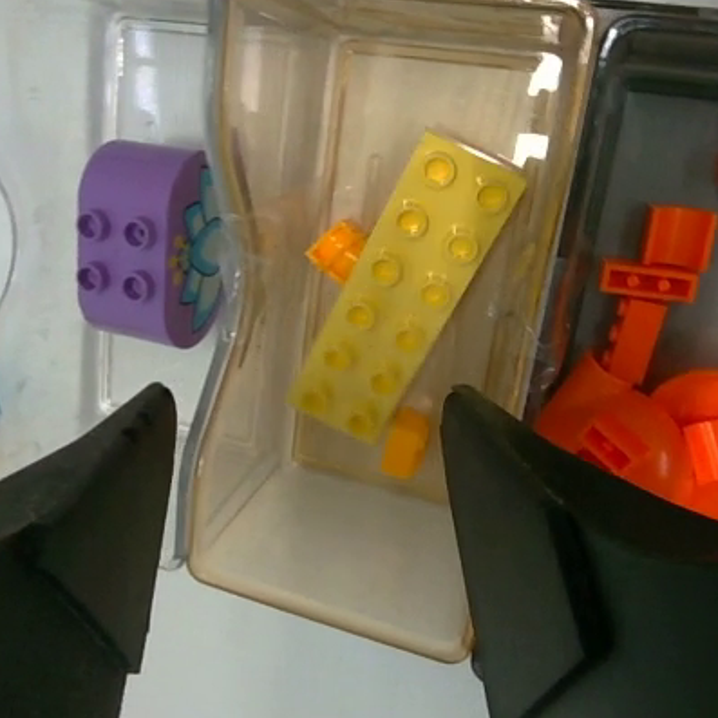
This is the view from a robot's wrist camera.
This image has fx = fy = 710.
Coming at the purple brick at (151, 237) from the side nearest the gripper: is that from the right or left in the image? Answer: right
Suppose a hand presses on the camera-view right side of the purple brick at (151, 237) and shoves it sideways; will the purple brick at (151, 237) go toward the gripper or away from the gripper? Answer: away from the gripper
